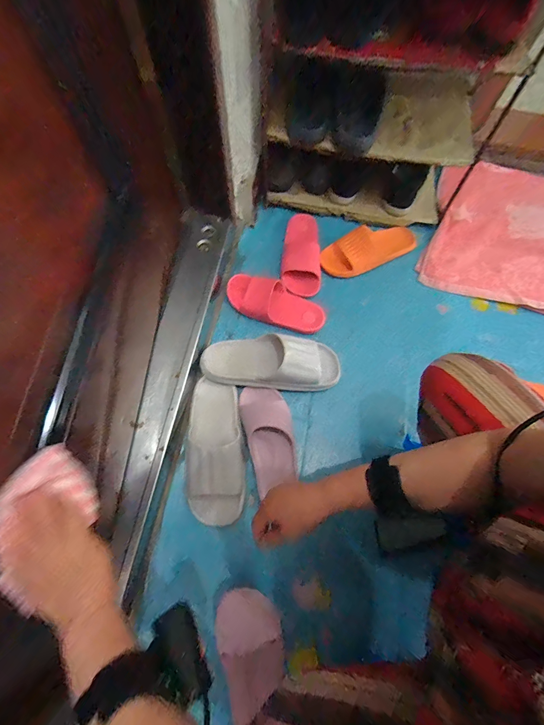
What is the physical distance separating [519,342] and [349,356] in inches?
17.19

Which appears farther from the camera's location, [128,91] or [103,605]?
[128,91]

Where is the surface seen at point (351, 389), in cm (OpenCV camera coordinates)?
(17.0, 5.7, 65.9)

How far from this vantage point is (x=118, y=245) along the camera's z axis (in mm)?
620

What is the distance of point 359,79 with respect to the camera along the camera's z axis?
0.58 meters

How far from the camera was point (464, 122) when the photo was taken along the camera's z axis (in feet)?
2.06

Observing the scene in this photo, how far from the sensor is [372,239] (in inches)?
29.73

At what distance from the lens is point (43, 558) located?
0.953 ft

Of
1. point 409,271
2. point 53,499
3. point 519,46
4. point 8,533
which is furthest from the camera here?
point 409,271

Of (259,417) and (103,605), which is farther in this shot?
(259,417)

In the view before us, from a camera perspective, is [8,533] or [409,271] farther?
[409,271]

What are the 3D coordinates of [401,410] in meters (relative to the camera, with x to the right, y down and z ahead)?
(0.277, 0.102, 0.661)

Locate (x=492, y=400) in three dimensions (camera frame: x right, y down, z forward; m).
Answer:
(0.252, 0.043, 0.355)

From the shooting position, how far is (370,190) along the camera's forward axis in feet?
2.56

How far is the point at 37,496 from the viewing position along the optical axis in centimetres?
30.8

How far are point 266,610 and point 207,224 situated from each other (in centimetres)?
74.7

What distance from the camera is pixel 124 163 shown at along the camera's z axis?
59.2 centimetres

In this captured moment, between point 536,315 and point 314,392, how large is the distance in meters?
0.59

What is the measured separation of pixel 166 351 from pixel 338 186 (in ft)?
1.99

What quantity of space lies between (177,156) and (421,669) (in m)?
0.86

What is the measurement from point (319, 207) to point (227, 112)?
0.34 metres

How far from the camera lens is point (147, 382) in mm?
600

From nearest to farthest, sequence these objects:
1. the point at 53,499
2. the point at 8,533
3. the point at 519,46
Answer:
the point at 8,533, the point at 53,499, the point at 519,46
